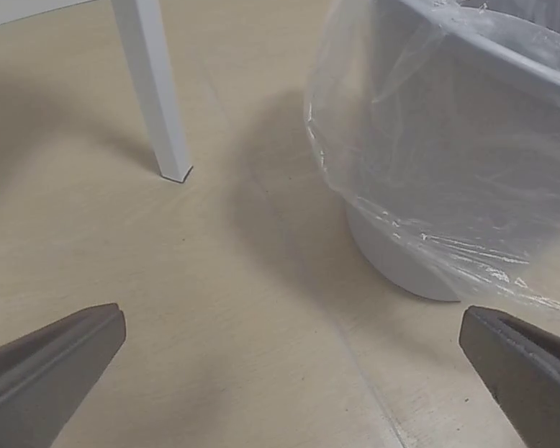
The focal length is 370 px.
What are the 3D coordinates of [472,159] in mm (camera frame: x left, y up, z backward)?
(-78, 23, -138)

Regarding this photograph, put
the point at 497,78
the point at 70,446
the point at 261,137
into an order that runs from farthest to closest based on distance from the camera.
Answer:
the point at 261,137 → the point at 70,446 → the point at 497,78

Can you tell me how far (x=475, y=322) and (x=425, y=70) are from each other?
93mm

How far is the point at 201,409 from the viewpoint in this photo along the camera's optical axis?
0.271 metres

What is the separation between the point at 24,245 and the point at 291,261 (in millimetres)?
258

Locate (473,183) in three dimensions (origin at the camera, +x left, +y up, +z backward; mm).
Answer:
(-81, 14, -145)

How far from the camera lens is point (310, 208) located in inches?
14.34

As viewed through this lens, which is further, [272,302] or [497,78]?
[272,302]

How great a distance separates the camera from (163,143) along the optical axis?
0.330 metres

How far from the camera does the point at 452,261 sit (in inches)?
6.91

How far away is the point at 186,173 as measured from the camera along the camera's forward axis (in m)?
0.375

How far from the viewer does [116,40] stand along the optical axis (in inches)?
20.50

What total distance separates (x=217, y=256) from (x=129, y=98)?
0.844 feet

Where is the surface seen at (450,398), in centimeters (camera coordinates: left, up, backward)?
(-13.0, -14.2, -27.4)

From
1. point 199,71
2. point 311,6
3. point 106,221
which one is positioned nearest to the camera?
point 106,221

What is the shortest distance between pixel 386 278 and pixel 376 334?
2.02 inches

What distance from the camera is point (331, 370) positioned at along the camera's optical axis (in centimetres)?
28.8

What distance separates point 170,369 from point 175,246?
0.355ft

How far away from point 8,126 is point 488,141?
529 mm

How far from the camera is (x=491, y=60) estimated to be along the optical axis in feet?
0.352

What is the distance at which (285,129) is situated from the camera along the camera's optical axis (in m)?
0.421

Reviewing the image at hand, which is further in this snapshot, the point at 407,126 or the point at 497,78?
the point at 407,126

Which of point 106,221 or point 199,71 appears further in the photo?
point 199,71
